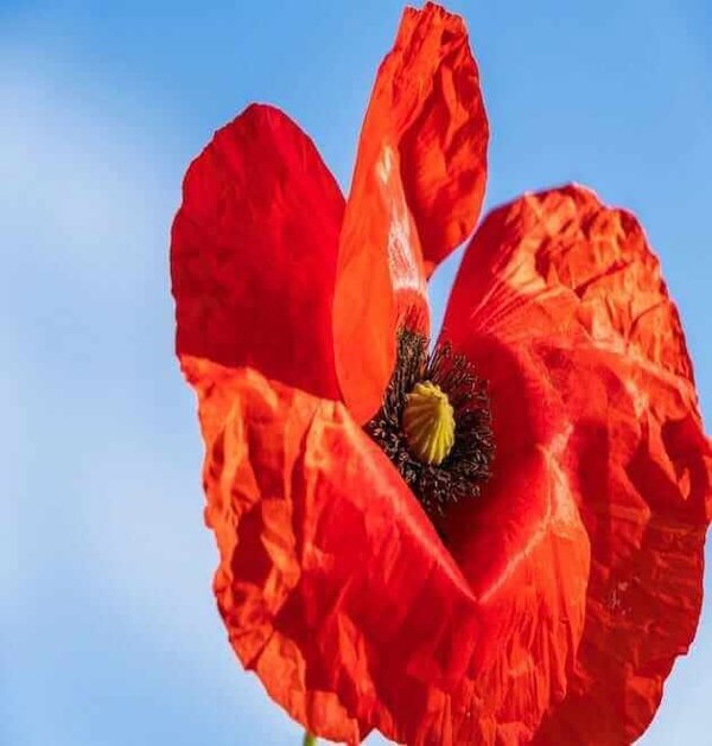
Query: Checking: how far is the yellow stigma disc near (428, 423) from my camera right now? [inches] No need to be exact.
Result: 9 inches
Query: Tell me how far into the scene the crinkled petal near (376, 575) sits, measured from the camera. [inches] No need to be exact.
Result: 9 inches
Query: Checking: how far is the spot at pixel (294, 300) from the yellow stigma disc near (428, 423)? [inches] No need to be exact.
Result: 1 inch
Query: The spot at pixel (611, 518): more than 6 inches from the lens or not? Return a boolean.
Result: True
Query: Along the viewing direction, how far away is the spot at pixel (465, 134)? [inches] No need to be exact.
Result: 10 inches
